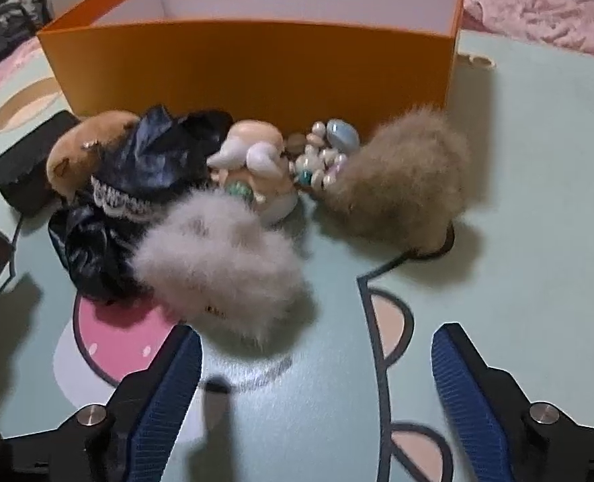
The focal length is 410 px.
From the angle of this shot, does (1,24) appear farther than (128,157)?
Yes

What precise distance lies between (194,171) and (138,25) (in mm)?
92

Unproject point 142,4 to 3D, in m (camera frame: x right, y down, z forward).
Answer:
(-0.124, -0.185, 0.272)

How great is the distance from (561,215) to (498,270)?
49 mm

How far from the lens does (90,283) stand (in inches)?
5.48

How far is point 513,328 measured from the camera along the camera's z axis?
0.428 feet

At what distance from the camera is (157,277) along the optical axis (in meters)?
0.131

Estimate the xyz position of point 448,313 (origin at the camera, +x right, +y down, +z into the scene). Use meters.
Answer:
(0.053, 0.026, 0.138)

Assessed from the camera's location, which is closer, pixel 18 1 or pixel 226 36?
pixel 226 36

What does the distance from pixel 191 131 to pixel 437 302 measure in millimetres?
111

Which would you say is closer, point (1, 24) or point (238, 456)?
point (238, 456)

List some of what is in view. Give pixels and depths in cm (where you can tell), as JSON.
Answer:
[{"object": "dark lace-trimmed cloth", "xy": [144, 183]}, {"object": "tan fluffy ball", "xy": [403, 176], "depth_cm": 12.8}, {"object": "grey fluffy ball", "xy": [221, 264], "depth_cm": 12.0}, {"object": "pale green cartoon table", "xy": [551, 270], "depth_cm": 14.2}, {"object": "small doll", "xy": [255, 163], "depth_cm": 14.1}]

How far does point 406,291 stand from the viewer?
14.6cm

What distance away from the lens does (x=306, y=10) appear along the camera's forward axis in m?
0.258

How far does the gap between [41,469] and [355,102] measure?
16.6 cm

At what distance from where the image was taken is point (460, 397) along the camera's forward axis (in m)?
0.093

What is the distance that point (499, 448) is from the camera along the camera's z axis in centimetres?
6.7

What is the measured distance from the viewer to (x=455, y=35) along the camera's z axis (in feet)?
0.429
